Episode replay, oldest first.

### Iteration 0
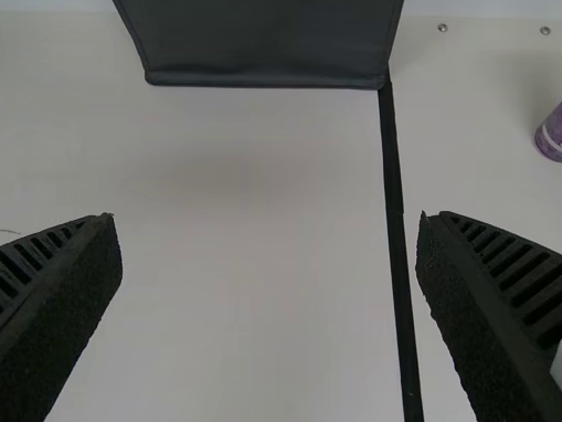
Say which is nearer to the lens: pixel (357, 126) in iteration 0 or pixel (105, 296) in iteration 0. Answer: Pixel (105, 296) in iteration 0.
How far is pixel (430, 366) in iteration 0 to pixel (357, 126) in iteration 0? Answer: Approximately 273 mm.

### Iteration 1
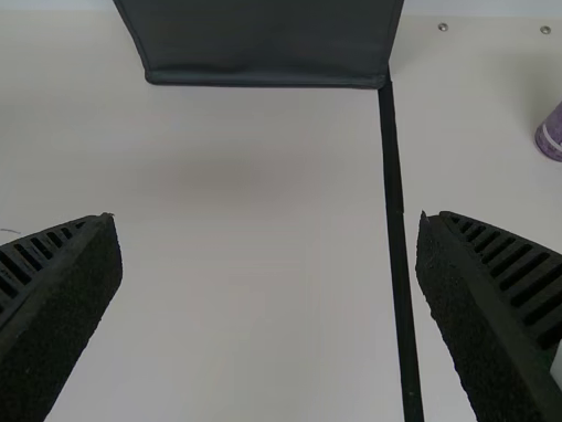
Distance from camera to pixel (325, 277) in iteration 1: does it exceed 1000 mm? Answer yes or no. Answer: No.
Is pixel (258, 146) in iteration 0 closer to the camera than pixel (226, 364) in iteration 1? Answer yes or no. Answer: No.
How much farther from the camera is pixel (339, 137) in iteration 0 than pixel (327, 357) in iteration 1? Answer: 95 mm.
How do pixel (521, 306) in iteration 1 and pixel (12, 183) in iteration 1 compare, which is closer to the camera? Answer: Pixel (521, 306) in iteration 1.
